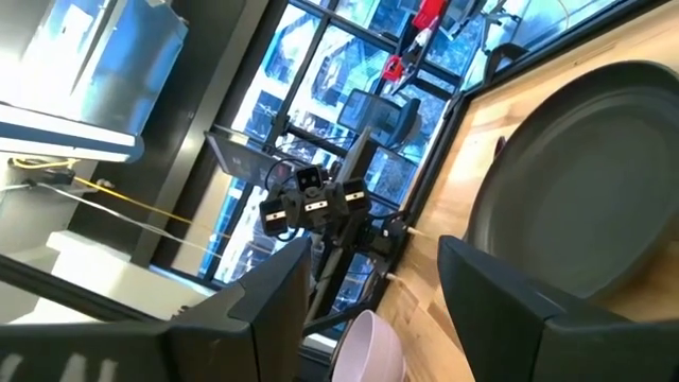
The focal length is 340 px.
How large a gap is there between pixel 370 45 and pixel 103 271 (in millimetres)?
3683

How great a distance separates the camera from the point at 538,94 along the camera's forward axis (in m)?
0.496

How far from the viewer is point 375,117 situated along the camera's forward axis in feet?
12.101

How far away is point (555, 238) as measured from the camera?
334mm

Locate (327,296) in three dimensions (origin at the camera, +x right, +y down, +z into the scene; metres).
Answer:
(-0.068, 0.358, 1.191)

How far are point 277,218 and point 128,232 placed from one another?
12.176ft

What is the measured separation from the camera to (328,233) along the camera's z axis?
2.328ft

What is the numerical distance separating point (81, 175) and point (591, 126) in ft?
13.960

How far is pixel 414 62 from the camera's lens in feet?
8.586

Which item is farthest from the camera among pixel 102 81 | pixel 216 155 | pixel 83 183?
pixel 83 183

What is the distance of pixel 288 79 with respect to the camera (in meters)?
3.747

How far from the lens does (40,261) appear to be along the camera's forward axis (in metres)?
3.233

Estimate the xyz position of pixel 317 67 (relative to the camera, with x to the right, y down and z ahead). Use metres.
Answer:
(-0.318, -1.366, 3.757)

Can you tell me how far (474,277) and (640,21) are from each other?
442 millimetres

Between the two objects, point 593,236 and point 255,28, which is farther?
point 255,28

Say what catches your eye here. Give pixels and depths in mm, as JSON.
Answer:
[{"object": "plate", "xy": [584, 191], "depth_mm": 325}]

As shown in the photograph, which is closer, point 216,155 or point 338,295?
point 338,295

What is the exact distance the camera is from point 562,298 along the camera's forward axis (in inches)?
2.56
